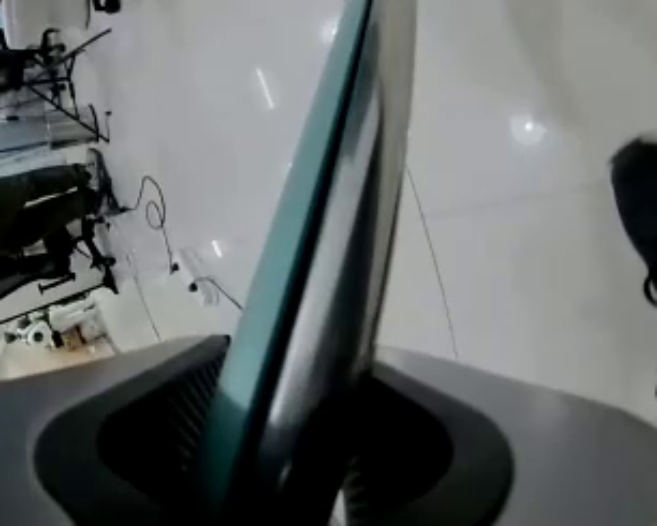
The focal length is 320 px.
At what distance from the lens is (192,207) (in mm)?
941

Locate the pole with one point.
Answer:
(331, 177)

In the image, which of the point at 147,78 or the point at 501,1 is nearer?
the point at 501,1

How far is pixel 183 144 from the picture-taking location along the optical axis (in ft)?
2.75

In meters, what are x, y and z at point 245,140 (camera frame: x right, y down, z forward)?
(-0.178, -0.266, 0.658)

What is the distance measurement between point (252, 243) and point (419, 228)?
1.480ft

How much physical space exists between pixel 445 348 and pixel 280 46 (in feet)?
1.96

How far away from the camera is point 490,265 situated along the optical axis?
44.2cm

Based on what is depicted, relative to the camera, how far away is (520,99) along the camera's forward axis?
1.065 feet

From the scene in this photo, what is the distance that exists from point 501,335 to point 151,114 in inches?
44.46

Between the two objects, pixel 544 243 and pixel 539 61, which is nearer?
pixel 539 61

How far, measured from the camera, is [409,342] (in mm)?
593

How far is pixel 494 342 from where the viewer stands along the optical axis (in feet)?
1.61

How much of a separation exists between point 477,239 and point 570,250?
118 millimetres

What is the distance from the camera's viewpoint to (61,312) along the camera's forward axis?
12.995 ft

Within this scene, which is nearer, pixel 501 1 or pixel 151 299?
pixel 501 1

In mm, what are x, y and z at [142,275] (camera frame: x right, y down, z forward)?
(-1035, 110, 1667)

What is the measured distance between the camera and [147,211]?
124.8cm
